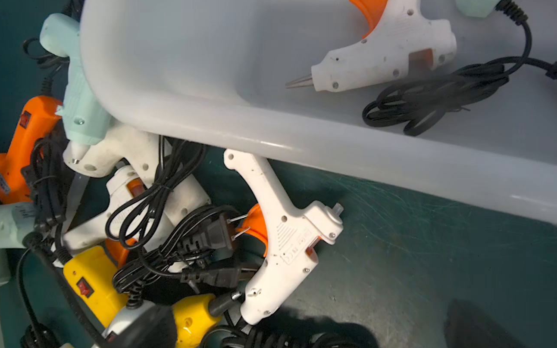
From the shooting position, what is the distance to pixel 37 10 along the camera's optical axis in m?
0.340

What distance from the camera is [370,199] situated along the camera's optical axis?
227 mm

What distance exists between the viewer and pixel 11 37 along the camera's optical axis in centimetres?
35.0

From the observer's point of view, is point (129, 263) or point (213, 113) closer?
point (213, 113)

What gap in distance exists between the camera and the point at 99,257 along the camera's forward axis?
0.270 m

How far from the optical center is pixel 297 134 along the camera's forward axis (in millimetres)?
119

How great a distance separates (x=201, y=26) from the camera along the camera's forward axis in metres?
0.201

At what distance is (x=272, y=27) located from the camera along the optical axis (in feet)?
0.821

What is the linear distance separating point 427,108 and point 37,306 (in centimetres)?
40.3

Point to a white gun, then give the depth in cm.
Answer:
(389,45), 20.3 cm

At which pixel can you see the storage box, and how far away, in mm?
[339, 149], 115 mm

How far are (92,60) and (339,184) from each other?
0.578 feet

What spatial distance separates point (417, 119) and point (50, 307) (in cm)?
38.0

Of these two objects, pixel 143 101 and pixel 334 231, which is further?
pixel 334 231

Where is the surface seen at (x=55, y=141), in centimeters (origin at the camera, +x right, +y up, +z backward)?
(-21.2, 2.9, -29.9)

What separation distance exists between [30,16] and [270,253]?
0.366 m

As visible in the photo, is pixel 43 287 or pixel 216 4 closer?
pixel 216 4

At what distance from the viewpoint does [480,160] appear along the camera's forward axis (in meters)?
0.105

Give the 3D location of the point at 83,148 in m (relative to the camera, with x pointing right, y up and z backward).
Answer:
(-0.165, 0.021, -0.263)
